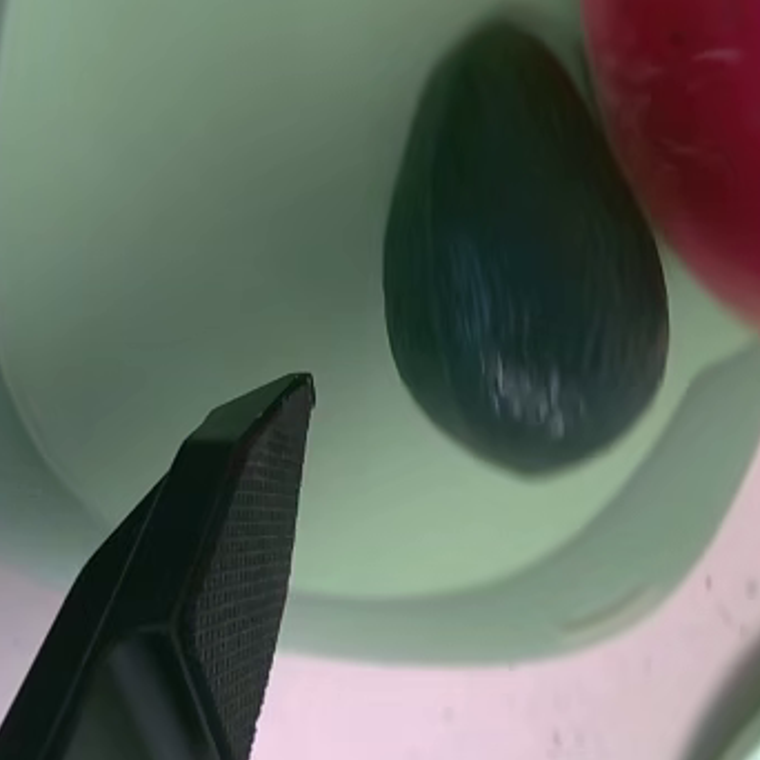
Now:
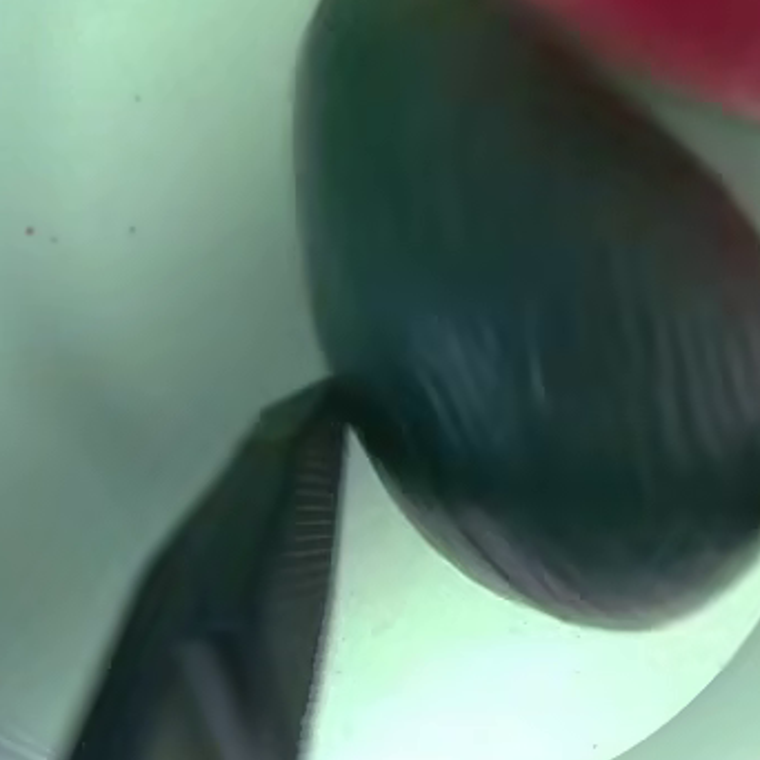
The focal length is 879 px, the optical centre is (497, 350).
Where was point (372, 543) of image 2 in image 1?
[362, 387]
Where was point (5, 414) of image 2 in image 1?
[121, 258]
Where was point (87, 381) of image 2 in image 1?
[183, 243]
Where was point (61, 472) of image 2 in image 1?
[153, 305]
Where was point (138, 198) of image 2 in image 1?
[240, 122]
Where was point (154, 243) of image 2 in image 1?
[245, 154]
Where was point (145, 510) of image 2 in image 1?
[207, 340]
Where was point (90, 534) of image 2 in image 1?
[165, 353]
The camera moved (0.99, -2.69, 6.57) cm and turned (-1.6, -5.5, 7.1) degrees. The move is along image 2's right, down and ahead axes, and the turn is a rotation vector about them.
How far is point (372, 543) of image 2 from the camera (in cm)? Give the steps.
Match in image 1: (362, 387)
Lens distortion: small
Corrected for the turn = (362, 387) rotated by (1.6, 5.5, -7.1) degrees = (451, 373)
Shift in y = 373 − 543 = -170 px
Pixels from centre = 373 − 350 = 23 px
Depth = (focal length × move down − pixels from centre × move ahead) / shift = (879 × (-2.69) − 23 × 6.57) / (-170) = (-2364.51 − 151.11) / (-170) = -2515.62 / (-170) = 14.8 cm
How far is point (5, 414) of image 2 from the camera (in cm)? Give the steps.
Match in image 1: (121, 258)
Lens distortion: small
Corrected for the turn = (121, 258) rotated by (1.6, 5.5, -7.1) degrees = (207, 277)
Shift in x = 207 − 5 = 202 px
Pixels from centre = 207 − 497 = -290 px
Depth = (focal length × move right − pixels from centre × move ahead) / shift = (879 × 0.99 − (-290) × 6.57) / 202 = (870.21 − (-1905.3)) / 202 = 2775.51 / 202 = 13.7 cm
